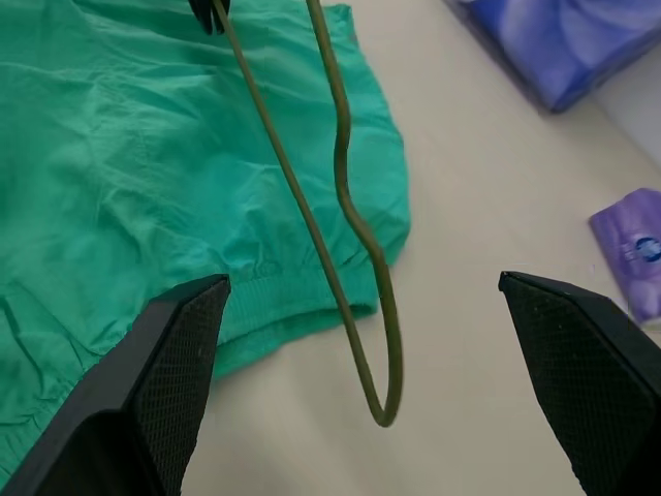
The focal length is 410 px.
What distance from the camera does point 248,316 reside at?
0.651 feet

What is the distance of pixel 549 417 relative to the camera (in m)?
0.082

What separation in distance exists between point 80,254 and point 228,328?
7.2cm

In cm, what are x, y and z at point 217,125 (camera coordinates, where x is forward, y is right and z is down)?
(23.6, -6.3, -7.3)

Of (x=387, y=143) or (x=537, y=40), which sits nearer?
(x=387, y=143)

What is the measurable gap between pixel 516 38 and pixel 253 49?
37.3 cm

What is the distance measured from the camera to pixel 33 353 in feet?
0.489

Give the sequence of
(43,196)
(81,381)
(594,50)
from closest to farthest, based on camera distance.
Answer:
(81,381), (43,196), (594,50)

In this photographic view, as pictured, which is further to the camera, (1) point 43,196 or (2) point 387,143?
(2) point 387,143

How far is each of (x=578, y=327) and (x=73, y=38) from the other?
0.877 feet

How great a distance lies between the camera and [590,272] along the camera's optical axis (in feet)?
1.275

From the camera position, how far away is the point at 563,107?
0.515 metres

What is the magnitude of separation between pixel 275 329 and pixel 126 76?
16.2 cm

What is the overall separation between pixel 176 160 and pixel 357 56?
21.7 cm

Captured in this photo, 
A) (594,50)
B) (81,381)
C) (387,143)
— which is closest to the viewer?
(81,381)

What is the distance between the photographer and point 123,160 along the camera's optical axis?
0.636 ft

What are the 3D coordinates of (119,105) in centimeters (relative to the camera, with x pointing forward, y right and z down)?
(21.0, -10.7, -7.6)

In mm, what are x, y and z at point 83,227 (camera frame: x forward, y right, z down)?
(180, -108, -10)

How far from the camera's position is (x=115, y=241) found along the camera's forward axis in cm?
18.2

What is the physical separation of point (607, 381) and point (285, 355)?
16.0 centimetres

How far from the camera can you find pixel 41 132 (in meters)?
0.187

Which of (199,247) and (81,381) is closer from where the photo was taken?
(81,381)

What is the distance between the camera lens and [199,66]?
25.1 centimetres
